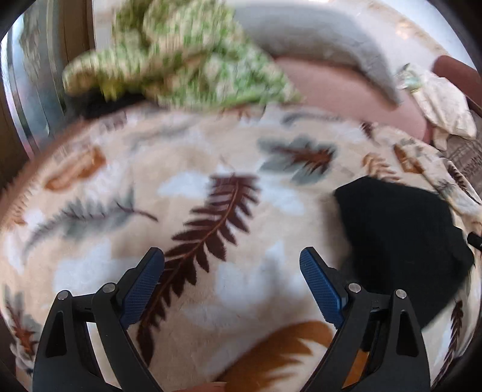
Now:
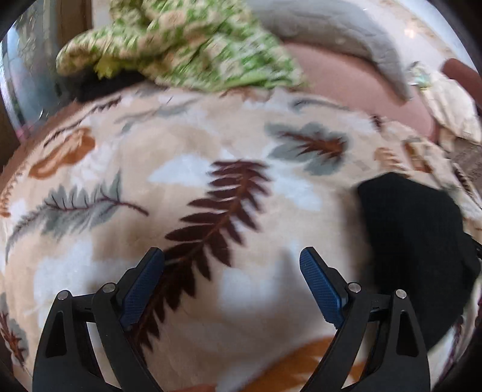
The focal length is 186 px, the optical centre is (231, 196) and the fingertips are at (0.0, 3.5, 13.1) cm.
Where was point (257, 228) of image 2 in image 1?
[248, 230]
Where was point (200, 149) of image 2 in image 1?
[199, 166]
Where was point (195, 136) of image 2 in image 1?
[195, 155]
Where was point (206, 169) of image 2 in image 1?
[205, 183]
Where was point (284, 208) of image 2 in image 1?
[272, 213]
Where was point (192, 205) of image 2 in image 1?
[193, 212]
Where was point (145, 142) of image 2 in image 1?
[152, 162]
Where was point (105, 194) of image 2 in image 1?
[119, 205]
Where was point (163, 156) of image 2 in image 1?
[168, 173]
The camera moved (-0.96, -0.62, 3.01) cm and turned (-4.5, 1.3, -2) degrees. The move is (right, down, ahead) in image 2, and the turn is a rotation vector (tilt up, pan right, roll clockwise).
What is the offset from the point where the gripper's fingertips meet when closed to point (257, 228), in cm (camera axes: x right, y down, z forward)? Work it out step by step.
Match in image 1: (248, 230)
Lens distortion: too large to triangulate
Depth by eye ≈ 14.0 cm
Right of the camera = (x - centre x) * depth / focal length = (257 - 231) * 14.0 / 186 = 2.0 cm
Down from the camera = (y - centre y) * depth / focal length = (228 - 196) * 14.0 / 186 = 2.4 cm
From the fingertips = (right, down, depth) - fingertips = (2.0, 2.4, 14.0) - (0.0, 3.5, 13.1) = (2.0, -1.1, 0.9) cm
Between the fingers? maybe
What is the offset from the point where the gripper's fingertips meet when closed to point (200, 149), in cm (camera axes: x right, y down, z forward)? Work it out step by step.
Match in image 1: (199, 166)
Lens distortion: small
With the camera's turn undone = (199, 166) rotated by (4.5, -1.3, 2) degrees = (195, 149)
Shift in x = 195 - 200 = -5 px, too small to triangulate
Depth by eye ≈ 16.9 cm
Right of the camera ≈ -2.9 cm
Down from the camera ≈ -4.4 cm
From the fingertips = (right, down, depth) - fingertips = (-2.9, -4.4, 16.9) - (0.0, 3.5, 13.1) = (-2.9, -7.9, 3.8) cm
Between the fingers? no
